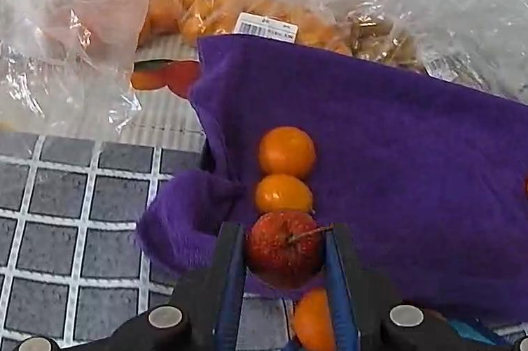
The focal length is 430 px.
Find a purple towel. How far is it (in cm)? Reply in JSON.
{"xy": [424, 165], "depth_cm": 33.6}
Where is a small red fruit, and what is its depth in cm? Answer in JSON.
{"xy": [283, 240], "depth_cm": 10.6}
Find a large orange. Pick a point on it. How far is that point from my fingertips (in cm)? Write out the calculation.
Where the fingertips would meet: at (281, 237), depth ≈ 13.1 cm
Large orange: at (288, 149), depth ≈ 28.1 cm
Forward = object depth − fingertip depth = 28.1 − 13.1 = 15.0 cm
Right of the fingertips ≈ 0.4 cm
Down from the fingertips ≈ -1.9 cm
Total distance = √(forward² + right² + down²) = √(15.0² + 0.4² + (-1.9)²) = 15.1 cm
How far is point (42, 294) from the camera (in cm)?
20.2
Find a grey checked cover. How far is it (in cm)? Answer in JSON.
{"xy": [0, 240], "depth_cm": 21.5}
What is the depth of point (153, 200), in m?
0.261
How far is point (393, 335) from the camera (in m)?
0.069
